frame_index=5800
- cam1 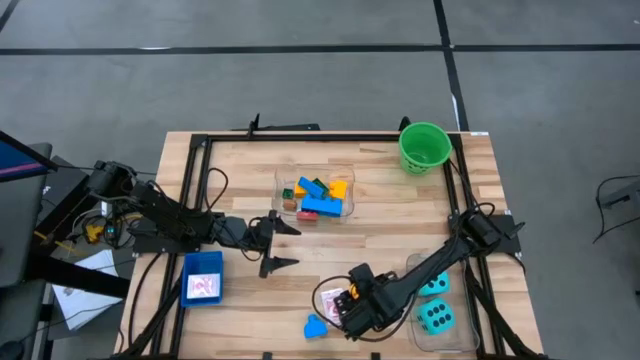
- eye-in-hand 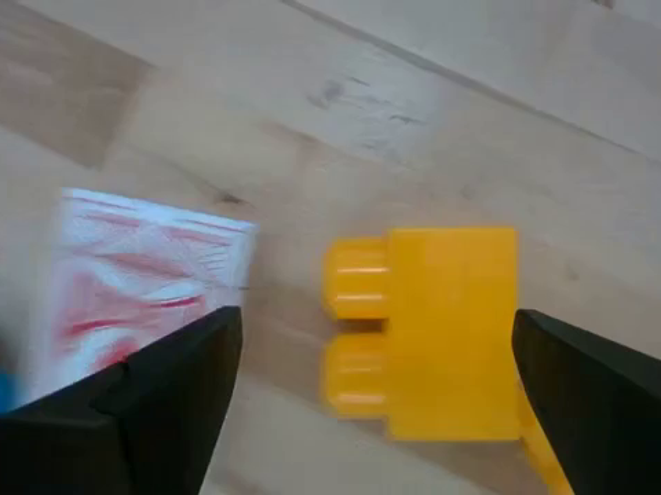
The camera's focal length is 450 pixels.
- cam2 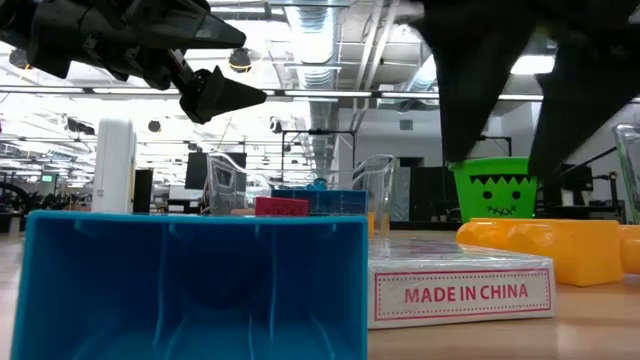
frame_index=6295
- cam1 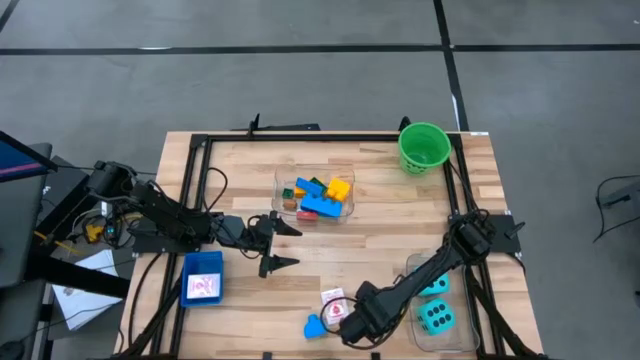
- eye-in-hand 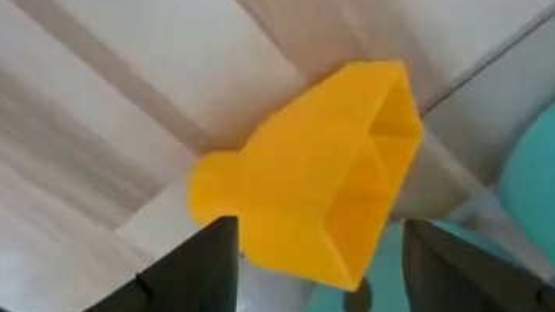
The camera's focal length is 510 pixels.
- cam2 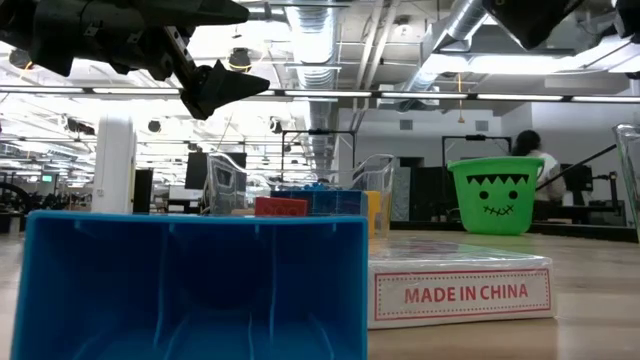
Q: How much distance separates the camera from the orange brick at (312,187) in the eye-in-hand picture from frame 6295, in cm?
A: Estimated at 13.5 cm.
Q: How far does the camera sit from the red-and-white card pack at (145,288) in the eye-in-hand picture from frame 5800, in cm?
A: I'd say 15.0 cm.
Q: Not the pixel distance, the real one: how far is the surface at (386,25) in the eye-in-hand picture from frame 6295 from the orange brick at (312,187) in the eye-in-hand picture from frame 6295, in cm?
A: ~6.2 cm
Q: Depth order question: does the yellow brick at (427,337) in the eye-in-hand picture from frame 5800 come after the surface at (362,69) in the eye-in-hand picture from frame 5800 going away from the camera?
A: no
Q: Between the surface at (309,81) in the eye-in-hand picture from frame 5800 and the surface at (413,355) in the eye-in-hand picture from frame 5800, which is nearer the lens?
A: That's the surface at (413,355) in the eye-in-hand picture from frame 5800.
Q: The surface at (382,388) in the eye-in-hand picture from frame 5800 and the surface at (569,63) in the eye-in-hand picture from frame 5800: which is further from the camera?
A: The surface at (569,63) in the eye-in-hand picture from frame 5800 is the farther one.
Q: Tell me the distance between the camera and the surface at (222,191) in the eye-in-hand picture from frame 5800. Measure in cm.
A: Looks like 16.9 cm.
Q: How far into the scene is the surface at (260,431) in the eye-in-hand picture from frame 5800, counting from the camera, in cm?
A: About 16.7 cm from the camera.
